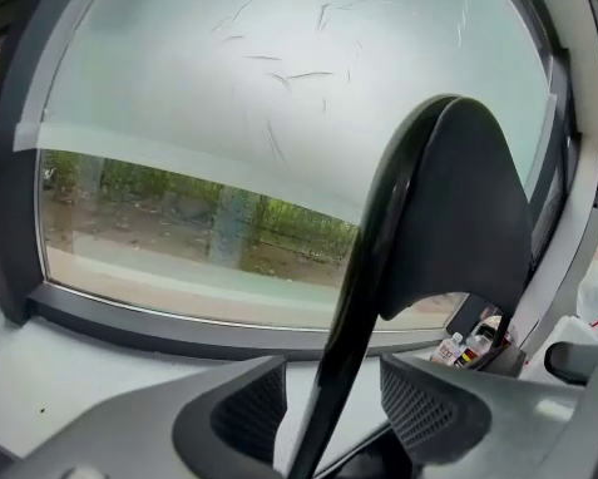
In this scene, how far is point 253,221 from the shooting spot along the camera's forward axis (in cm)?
38.6

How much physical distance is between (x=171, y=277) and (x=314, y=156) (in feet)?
1.295

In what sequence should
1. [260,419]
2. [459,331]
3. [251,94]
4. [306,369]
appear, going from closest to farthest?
[260,419] < [251,94] < [306,369] < [459,331]

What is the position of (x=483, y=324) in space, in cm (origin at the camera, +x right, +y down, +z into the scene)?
(95.5, 42.9, 64.1)

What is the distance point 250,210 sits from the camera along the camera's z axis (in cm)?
37.4

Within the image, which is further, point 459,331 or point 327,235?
point 459,331

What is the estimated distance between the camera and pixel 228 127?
296mm

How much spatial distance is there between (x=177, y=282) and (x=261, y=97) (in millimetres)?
407

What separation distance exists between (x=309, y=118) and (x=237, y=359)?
520 millimetres

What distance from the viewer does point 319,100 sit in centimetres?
30.5

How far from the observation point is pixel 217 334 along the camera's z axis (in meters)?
0.390

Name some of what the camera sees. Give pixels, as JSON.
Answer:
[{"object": "black frame tube", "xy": [351, 315]}]

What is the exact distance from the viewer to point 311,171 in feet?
1.146

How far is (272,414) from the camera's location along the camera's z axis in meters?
0.086

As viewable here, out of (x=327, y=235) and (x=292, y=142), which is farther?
(x=327, y=235)

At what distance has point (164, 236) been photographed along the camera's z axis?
36.1cm

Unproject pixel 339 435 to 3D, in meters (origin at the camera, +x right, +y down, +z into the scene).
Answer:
(0.067, 0.419, 0.274)

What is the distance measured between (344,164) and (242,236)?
24.9cm
